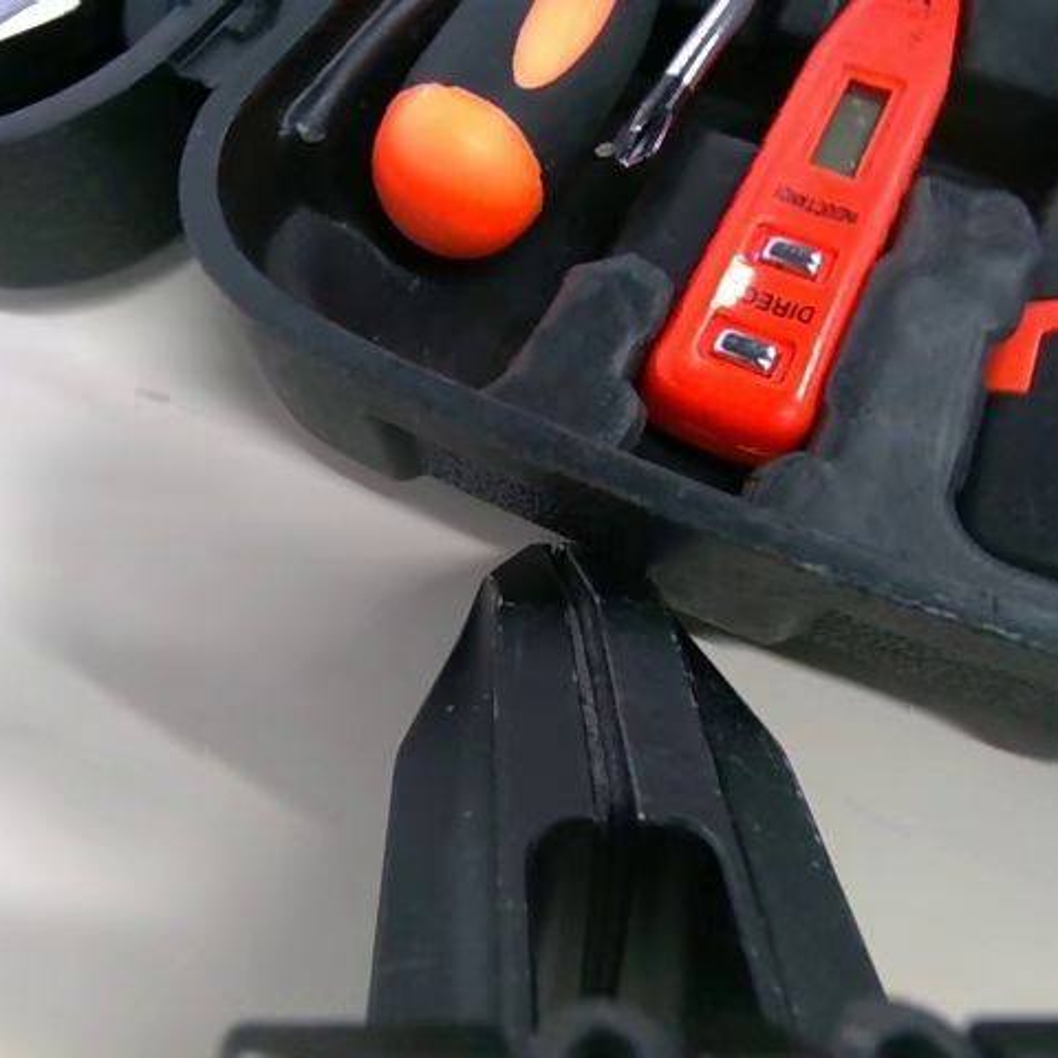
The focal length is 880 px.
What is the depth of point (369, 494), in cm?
10.9
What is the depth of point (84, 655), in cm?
10.1
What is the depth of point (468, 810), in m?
0.059
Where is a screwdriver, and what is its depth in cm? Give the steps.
Pixel: (503, 104)
Endpoints: (427, 51), (586, 154)
Size in pixels = √((586 − 427)² + (154 − 51)²) = 189 px
Actual size ≈ 2.4 cm
Distance = focal length × actual size ÷ size in pixels = 880 × 2.4 ÷ 189 = 11.2 cm
